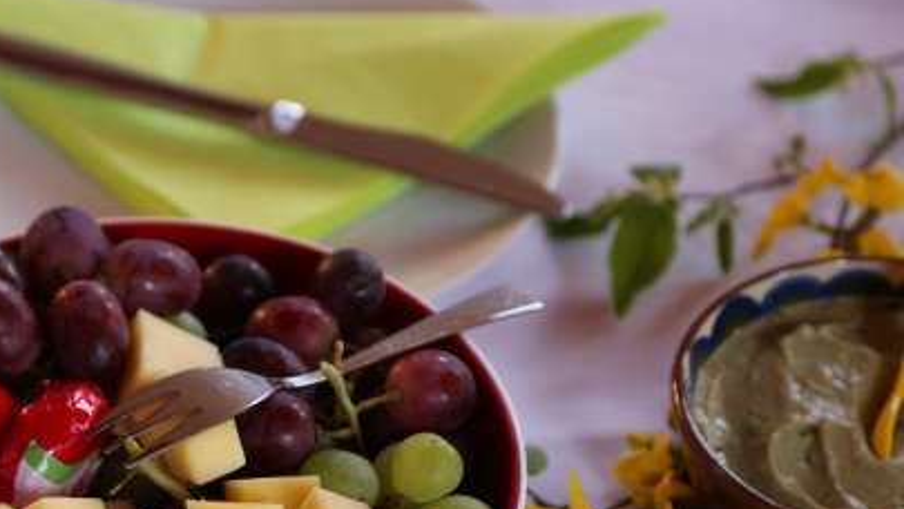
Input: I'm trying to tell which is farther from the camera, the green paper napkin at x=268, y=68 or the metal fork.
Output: the green paper napkin
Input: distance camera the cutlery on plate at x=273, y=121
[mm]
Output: 768 mm
